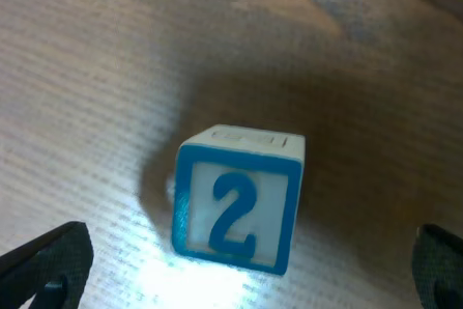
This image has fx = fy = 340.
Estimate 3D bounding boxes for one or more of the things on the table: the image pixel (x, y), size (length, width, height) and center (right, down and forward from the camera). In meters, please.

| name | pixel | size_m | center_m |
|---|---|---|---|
| blue and white block | [237, 190] | [0.030, 0.028, 0.031] | [0.004, 0.008, 0.094] |

